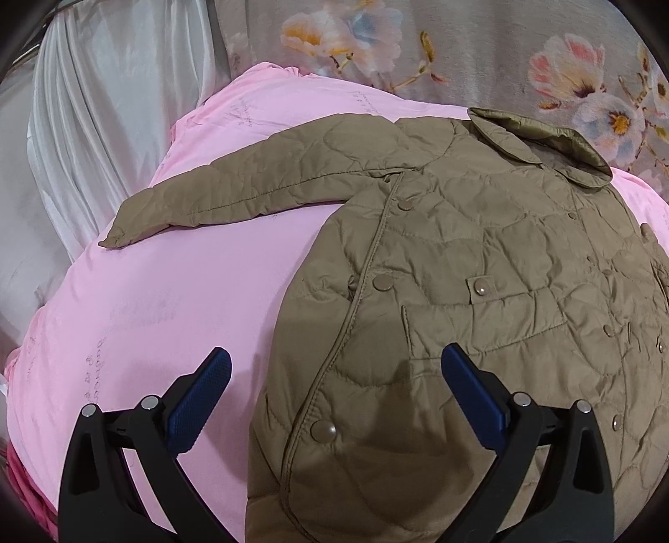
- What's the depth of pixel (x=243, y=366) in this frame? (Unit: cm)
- 16.4 cm
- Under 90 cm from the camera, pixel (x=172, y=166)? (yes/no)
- yes
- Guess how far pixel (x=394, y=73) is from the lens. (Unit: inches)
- 16.6 in
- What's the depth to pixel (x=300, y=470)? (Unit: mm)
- 100 mm
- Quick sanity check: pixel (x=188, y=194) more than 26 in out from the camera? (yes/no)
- no
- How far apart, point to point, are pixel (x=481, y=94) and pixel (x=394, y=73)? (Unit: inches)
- 7.6 in
